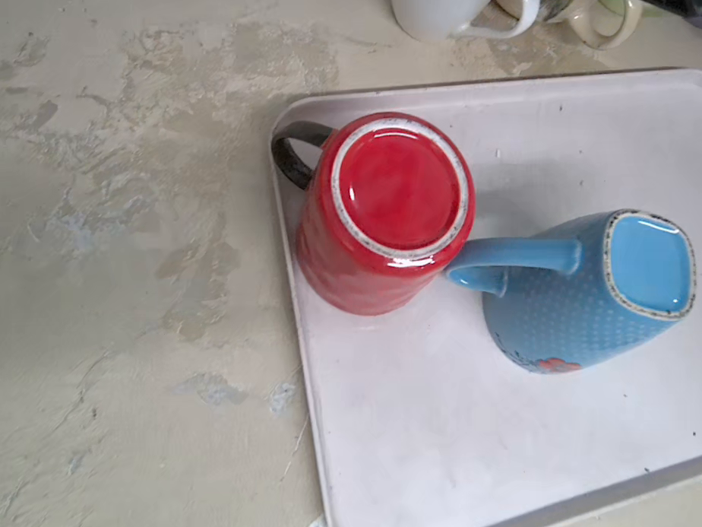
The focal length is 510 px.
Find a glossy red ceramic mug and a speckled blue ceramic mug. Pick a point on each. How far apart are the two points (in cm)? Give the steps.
Glossy red ceramic mug: at (387, 214), depth: about 23.2 cm
Speckled blue ceramic mug: at (590, 290), depth: about 24.4 cm
Difference in the image plane: about 10.3 cm
Depth difference = 24.4 - 23.2 = 1.2 cm
Straight-line distance = sqrt(difference in the image plane^2 + depth difference^2) = sqrt(10.3^2 + 1.2^2) = 10.4 cm
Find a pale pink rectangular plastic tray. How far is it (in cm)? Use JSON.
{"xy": [502, 469], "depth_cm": 30.0}
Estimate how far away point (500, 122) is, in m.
0.354
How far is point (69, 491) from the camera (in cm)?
25.7
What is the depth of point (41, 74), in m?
0.302
